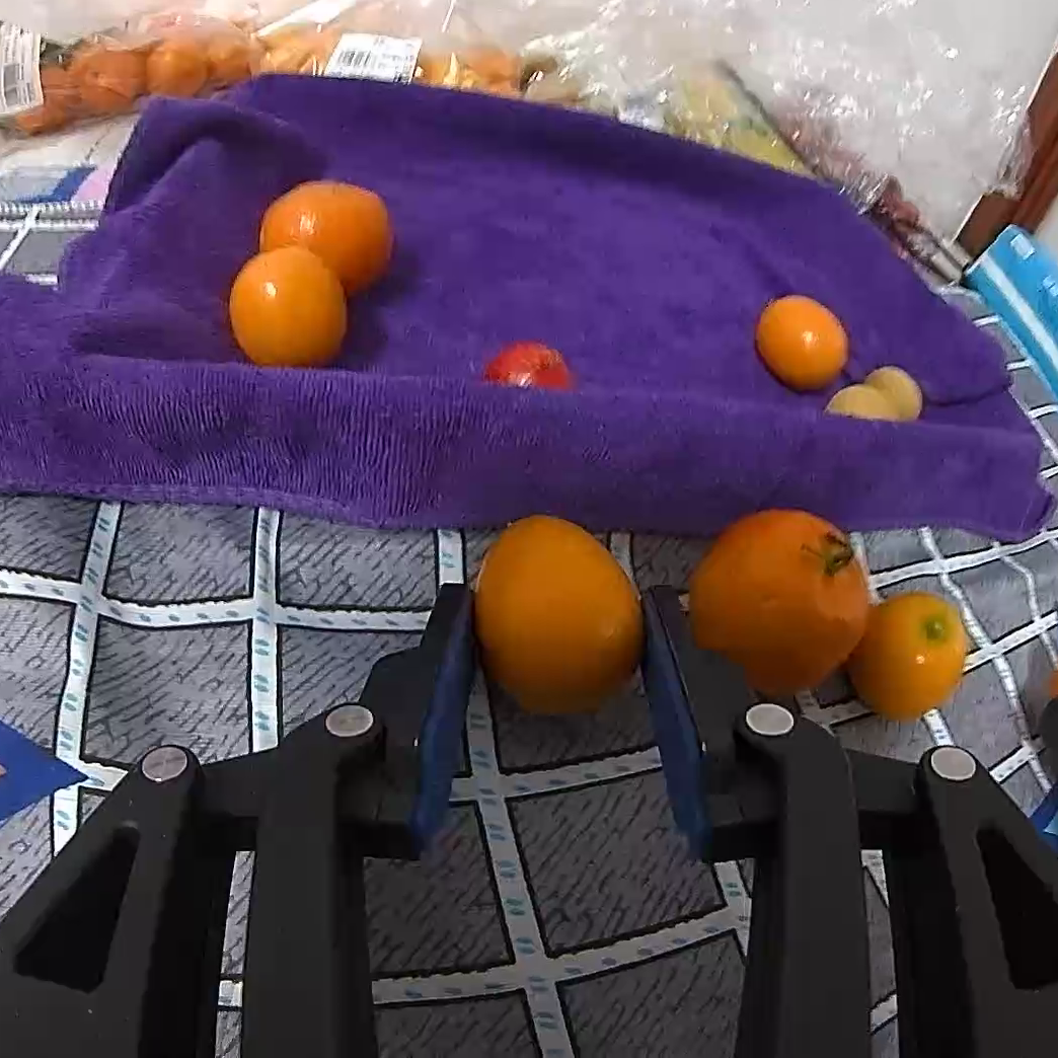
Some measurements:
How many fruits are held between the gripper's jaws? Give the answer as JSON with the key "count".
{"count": 1}
Estimate the distance that separates the bigger stemmed orange @ (777, 601) and the purple towel @ (567, 269). Round it.
roughly 15cm
How far should the jaws open to grab the oval orange fruit @ (557, 614)? Round it.
roughly 3cm
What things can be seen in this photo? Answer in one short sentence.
A black gripper, several orange fruits, a red round item, two small tan items, a purple towel, a grey checked cloth and some clear plastic packaging are in view.
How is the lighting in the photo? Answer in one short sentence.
The scene is well lit, with bright glare on the clear plastic at the back.
